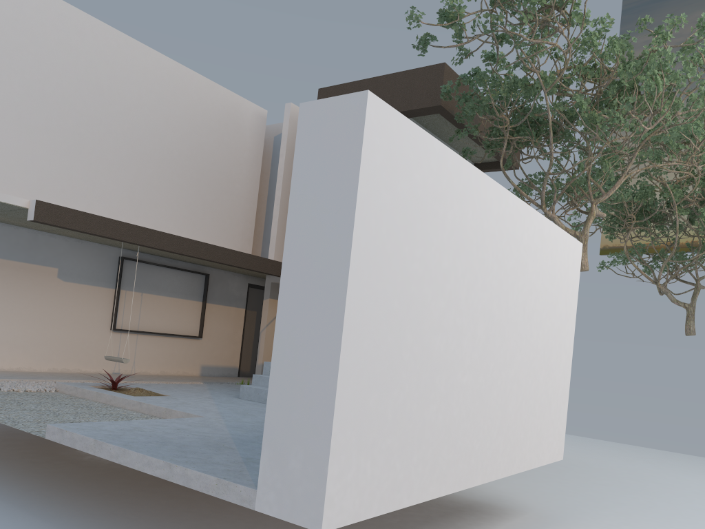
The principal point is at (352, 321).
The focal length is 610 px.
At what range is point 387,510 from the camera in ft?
12.1

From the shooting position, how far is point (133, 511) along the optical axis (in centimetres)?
527

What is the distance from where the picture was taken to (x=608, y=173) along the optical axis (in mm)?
9046

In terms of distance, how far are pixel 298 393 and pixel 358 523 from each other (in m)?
2.72

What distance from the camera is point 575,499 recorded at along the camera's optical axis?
7.66 metres

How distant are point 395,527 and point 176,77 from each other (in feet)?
30.5

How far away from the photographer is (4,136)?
351 inches

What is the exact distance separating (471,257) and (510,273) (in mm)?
770

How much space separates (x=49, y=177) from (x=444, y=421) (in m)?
8.07

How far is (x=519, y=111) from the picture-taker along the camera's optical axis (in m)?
8.90

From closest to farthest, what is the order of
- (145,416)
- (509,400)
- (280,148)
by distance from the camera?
(509,400), (145,416), (280,148)

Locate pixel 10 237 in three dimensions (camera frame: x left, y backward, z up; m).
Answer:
(5.10, -9.07, 1.26)

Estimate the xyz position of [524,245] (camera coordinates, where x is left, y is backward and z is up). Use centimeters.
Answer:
(-148, -525, 66)

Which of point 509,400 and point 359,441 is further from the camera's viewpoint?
point 509,400

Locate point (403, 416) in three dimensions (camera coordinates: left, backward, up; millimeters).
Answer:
(-314, -3770, -585)

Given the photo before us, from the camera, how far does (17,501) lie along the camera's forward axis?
5214mm

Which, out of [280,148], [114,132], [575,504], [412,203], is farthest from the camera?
[280,148]

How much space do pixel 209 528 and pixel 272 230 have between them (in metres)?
8.37

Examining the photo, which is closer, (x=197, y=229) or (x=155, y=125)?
(x=155, y=125)

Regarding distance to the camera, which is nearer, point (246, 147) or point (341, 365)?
point (341, 365)

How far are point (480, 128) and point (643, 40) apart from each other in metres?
12.6

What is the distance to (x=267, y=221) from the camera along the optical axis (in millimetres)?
13827

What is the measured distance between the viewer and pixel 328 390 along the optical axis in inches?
127
